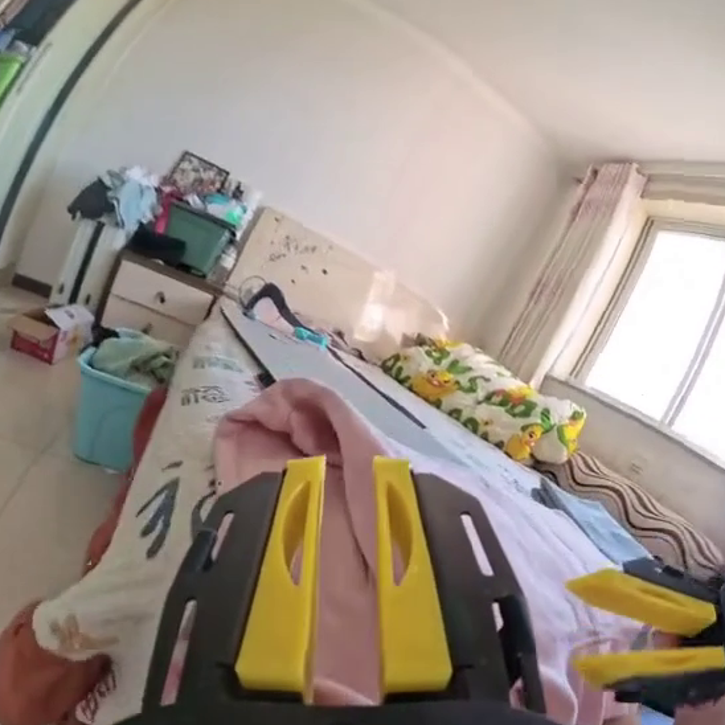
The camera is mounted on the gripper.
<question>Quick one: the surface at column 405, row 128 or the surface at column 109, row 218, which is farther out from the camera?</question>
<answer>The surface at column 405, row 128</answer>
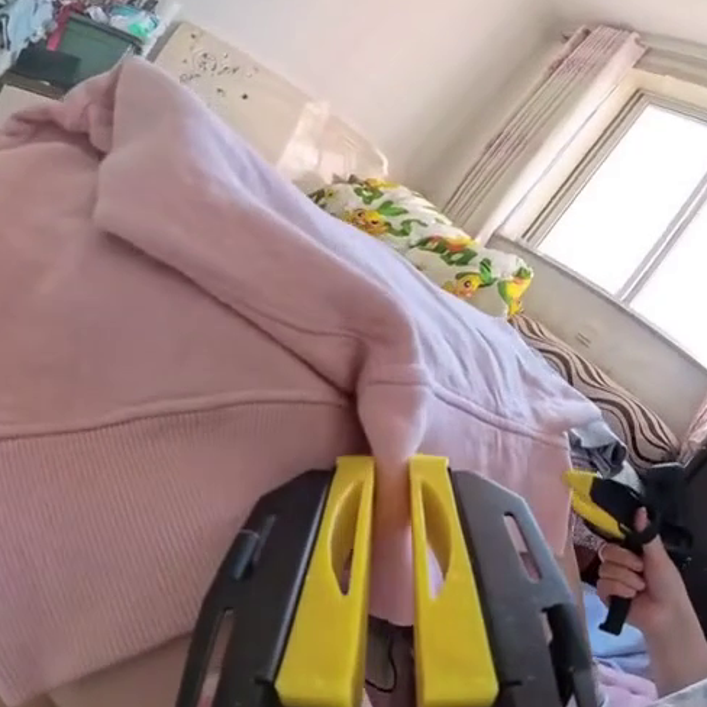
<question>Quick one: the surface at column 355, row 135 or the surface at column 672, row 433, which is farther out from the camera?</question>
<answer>The surface at column 355, row 135</answer>
